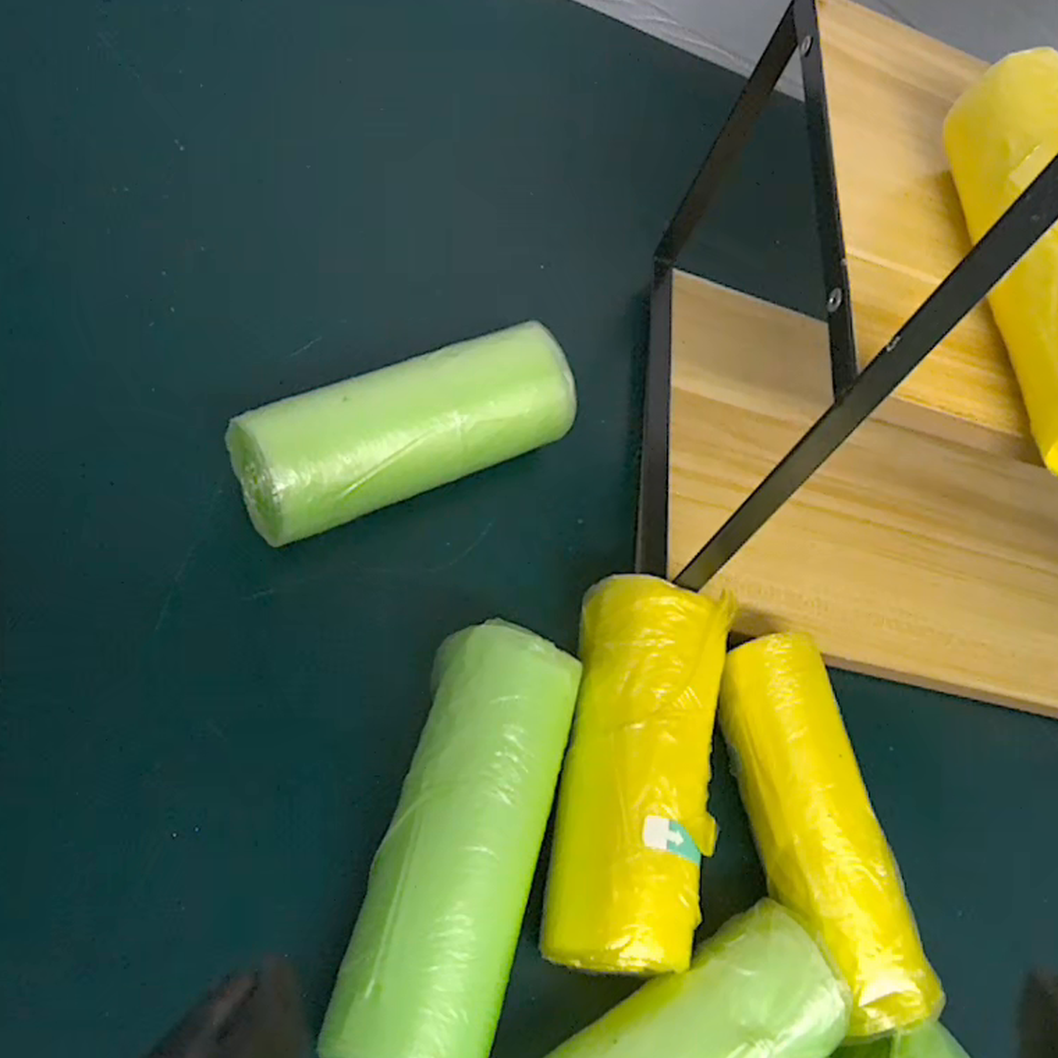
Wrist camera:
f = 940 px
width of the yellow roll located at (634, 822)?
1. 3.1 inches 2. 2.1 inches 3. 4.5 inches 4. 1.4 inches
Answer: 2
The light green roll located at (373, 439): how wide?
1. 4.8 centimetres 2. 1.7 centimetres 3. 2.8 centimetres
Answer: 1
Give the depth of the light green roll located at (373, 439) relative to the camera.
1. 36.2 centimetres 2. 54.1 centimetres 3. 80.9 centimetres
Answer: 1
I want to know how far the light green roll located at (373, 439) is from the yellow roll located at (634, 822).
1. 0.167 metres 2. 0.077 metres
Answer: 1
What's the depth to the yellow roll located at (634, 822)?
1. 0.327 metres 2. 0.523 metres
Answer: 1
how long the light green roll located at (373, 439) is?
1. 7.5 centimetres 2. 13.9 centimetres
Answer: 2
